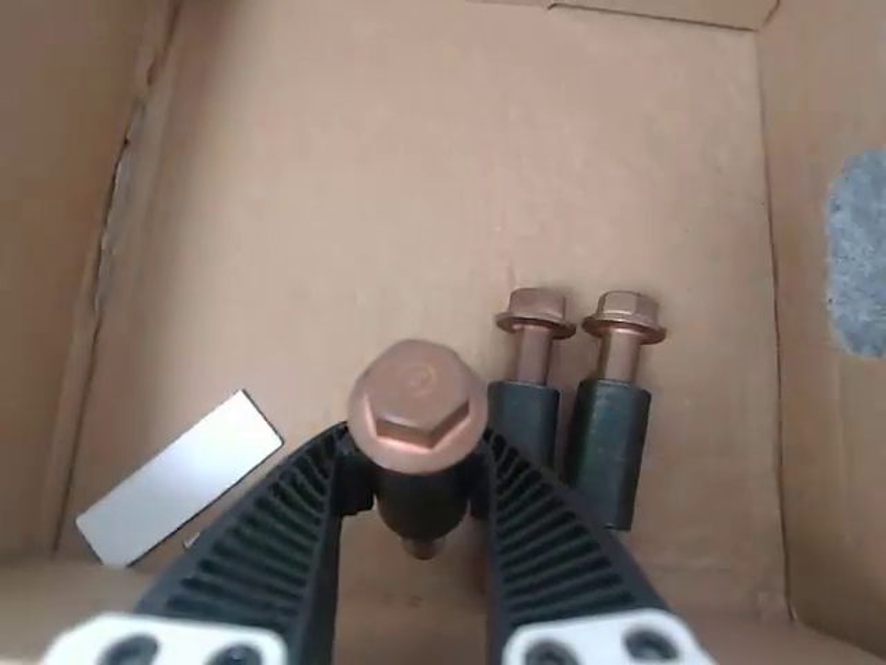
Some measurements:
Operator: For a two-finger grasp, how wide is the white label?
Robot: Approximately 19 mm.
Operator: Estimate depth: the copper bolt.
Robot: Approximately 97 mm.
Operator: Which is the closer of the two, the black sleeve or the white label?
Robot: The black sleeve.
